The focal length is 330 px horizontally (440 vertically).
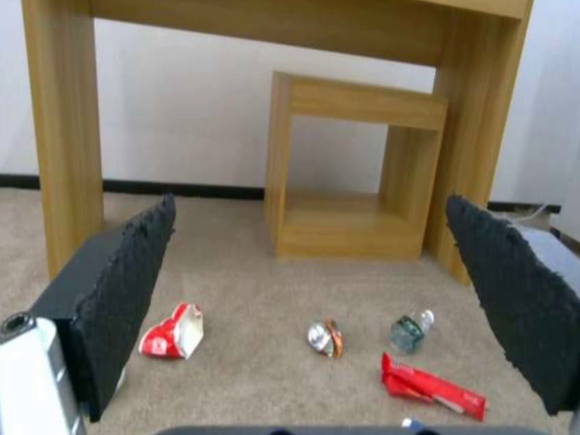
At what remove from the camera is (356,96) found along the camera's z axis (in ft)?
3.544

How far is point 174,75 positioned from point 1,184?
793 mm

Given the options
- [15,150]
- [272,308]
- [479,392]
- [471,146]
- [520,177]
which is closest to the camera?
[479,392]

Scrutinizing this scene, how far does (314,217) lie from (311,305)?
363mm

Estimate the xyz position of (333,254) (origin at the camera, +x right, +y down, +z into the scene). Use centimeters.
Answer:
(16.0, 10.3, 120.6)

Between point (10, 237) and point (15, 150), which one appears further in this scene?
point (15, 150)

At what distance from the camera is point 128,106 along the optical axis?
54.53 inches

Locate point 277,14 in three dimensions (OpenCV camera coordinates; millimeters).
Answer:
(-43, -528, 1124)

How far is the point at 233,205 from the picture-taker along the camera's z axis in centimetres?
148.5

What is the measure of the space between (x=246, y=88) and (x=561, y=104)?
1.714 m

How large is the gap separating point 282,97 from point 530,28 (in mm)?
1412

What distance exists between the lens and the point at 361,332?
0.887m

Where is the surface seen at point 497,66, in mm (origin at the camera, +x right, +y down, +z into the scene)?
(651, -356, 1024)

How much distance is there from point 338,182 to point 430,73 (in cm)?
61.3

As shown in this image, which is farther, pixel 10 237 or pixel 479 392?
pixel 10 237

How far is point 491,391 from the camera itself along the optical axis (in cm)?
77.3

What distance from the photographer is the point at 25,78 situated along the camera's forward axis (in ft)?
4.202

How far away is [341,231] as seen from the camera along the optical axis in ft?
3.947

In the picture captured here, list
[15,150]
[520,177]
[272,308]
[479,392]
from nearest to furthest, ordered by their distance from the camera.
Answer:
[479,392] → [272,308] → [15,150] → [520,177]

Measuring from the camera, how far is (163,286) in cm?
94.3

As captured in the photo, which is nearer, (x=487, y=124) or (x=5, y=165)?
(x=487, y=124)

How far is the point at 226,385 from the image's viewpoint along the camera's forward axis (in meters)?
0.692

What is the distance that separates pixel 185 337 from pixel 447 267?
3.140ft
